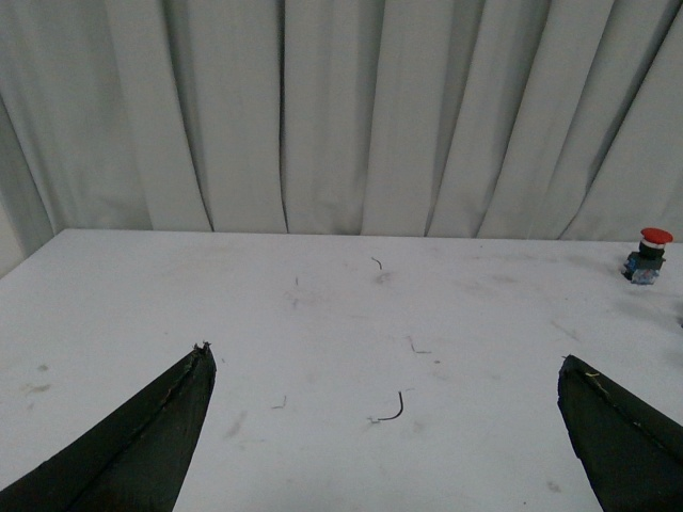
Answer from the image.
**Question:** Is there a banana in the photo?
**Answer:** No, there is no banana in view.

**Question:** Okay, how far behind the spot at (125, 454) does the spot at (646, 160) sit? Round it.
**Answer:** 55 cm

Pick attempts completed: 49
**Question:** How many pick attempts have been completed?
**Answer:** 49 pick attempts

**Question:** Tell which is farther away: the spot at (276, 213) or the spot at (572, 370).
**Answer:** the spot at (276, 213)

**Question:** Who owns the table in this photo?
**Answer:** The photo can't tell me who owns the table.

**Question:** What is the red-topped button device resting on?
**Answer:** It is resting on the white tabletop.

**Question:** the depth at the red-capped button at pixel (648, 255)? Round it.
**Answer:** 59 cm

